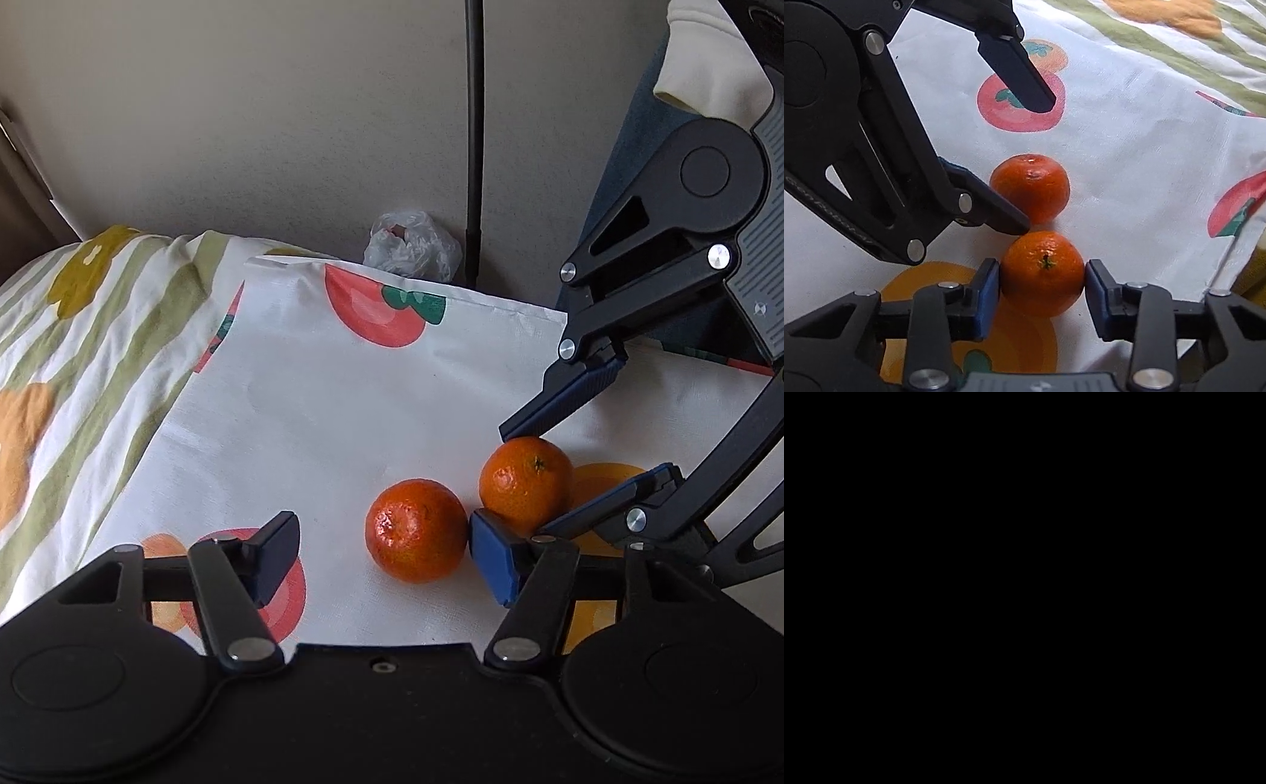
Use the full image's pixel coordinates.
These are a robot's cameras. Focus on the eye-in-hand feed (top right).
Input: How far from pixel (x=833, y=65) is the stemmed mandarin at (x=1042, y=273)? Give it in cm.
Output: 9.7 cm
Input: How far from pixel (x=891, y=69) is pixel (x=922, y=234)? Give it in cm.
Output: 5.3 cm
Input: How far from pixel (x=1019, y=43) is pixel (x=957, y=277)? Give it in cm.
Output: 11.4 cm
Input: How far from pixel (x=798, y=181) is pixel (x=796, y=279)? Give it in cm.
Output: 11.5 cm
Input: How much distance separates the camera from the stemmed mandarin at (x=1042, y=273)? Give it in cm.
Output: 13.5 cm
